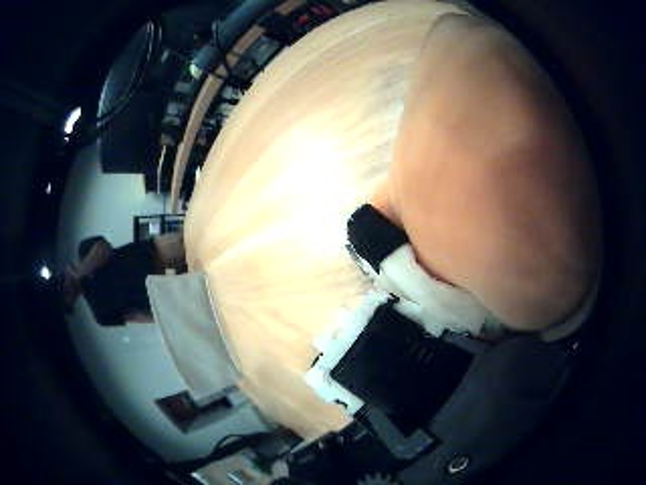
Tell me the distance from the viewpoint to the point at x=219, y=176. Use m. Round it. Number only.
0.23
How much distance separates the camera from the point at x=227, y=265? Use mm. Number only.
222
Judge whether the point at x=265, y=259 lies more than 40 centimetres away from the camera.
no
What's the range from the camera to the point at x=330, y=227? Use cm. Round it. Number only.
10
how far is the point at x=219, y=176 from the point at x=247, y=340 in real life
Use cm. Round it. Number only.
29
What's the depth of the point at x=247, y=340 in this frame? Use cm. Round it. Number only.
22
